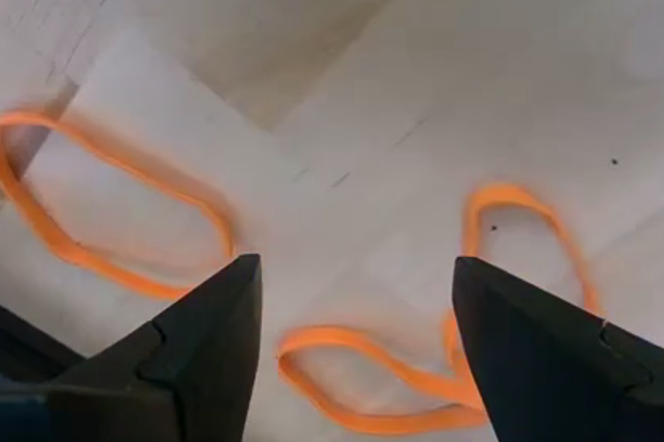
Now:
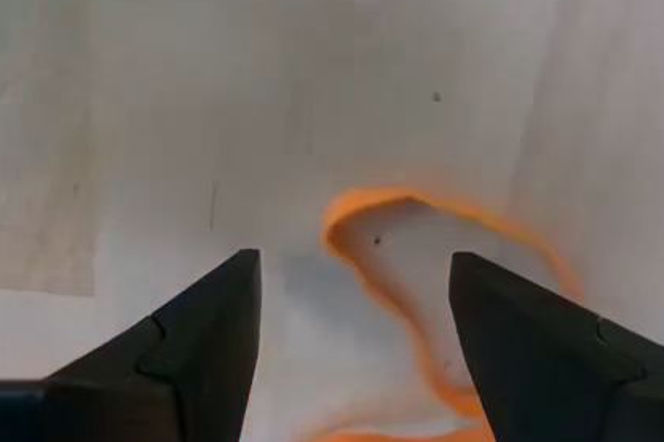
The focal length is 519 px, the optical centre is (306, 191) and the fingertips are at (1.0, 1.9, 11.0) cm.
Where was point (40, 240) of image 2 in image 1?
[264, 67]
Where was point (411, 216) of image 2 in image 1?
[527, 223]
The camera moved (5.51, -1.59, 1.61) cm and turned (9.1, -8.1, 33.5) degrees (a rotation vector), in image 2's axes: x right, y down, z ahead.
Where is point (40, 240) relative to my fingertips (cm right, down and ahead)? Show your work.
Match in image 1: (264, 67)
Lens distortion: small
Corrected for the turn = (264, 67) rotated by (-9.1, 8.1, -33.5) degrees = (297, 170)
Disparity in x = 297 - 40 = 257 px
Pixels from centre = 297 - 306 = -9 px
Depth = (focal length × move right - pixels from centre × move ahead) / disparity = (519 × 5.51 - (-9) × 1.61) / 257 = (2859.69 - (-14.49)) / 257 = 2874.18 / 257 = 11.2 cm
Right of the camera = (x - centre x) × depth / focal length = (40 - 306) × 11.2 / 519 = -5.7 cm
Down from the camera = (y - centre y) × depth / focal length = (240 - 191) × 11.2 / 519 = 1.1 cm
Offset = (right, down, depth) - fingertips = (-5.7, 1.1, 11.2) - (1.0, 1.9, 11.0) = (-6.7, -0.8, 0.2) cm
Would the fingertips close on that exact spot? no
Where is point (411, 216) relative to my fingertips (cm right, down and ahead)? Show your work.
Match in image 1: (527, 223)
Lens distortion: small
Corrected for the turn = (527, 223) rotated by (-9.1, 8.1, -33.5) degrees = (620, 147)
Disparity in x = 620 - 411 = 209 px
Pixels from centre = 620 - 306 = 314 px
Depth = (focal length × move right - pixels from centre × move ahead) / disparity = (519 × 5.51 - 314 × 1.61) / 209 = (2859.69 - 505.54) / 209 = 2354.15 / 209 = 11.3 cm
Right of the camera = (x - centre x) × depth / focal length = (411 - 306) × 11.3 / 519 = 2.3 cm
Down from the camera = (y - centre y) × depth / focal length = (216 - 191) × 11.3 / 519 = 0.5 cm
Offset = (right, down, depth) - fingertips = (2.3, 0.5, 11.3) - (1.0, 1.9, 11.0) = (1.3, -1.4, 0.3) cm
Would the fingertips close on that exact spot? maybe
